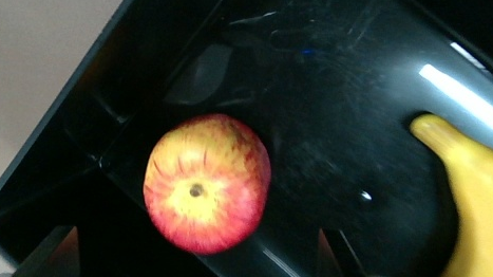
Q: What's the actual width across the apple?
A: 2.8 in
